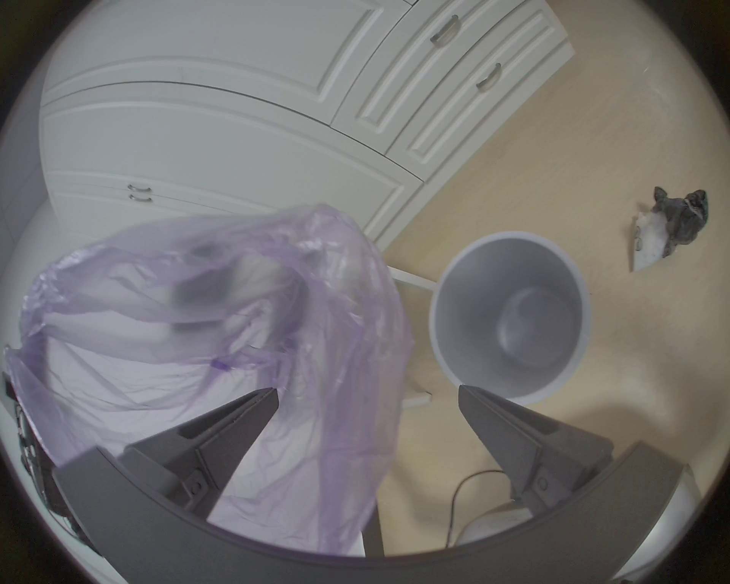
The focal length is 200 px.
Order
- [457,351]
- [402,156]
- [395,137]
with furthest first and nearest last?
[402,156], [395,137], [457,351]

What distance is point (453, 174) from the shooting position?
1.998 feet

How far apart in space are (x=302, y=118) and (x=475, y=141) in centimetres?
54.4

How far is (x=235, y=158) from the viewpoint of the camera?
0.451 meters

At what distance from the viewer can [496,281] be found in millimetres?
330

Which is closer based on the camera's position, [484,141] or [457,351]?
[457,351]

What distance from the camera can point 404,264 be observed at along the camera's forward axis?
77.4cm

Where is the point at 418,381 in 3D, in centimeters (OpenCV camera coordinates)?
(17.5, 28.6, 59.5)

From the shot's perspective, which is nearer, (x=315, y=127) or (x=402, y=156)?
(x=315, y=127)

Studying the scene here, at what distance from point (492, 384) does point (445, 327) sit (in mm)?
119

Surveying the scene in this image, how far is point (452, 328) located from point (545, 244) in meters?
0.199

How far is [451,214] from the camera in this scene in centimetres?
60.5

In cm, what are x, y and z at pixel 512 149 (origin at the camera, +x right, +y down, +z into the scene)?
(43.7, -42.5, 41.7)

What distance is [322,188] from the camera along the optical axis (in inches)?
23.75

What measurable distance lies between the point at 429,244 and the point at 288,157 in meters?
0.544

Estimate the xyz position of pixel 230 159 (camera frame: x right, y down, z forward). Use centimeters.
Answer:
(-40.2, -40.1, 45.0)

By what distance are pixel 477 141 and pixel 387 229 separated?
0.480 metres

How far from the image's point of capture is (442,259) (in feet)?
2.019

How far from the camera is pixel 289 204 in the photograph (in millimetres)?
633

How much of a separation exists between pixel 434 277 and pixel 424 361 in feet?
0.891

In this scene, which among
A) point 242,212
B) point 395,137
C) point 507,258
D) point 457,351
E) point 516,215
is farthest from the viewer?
point 242,212

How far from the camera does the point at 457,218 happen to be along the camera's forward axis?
57.9 centimetres

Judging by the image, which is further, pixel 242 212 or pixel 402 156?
pixel 242 212
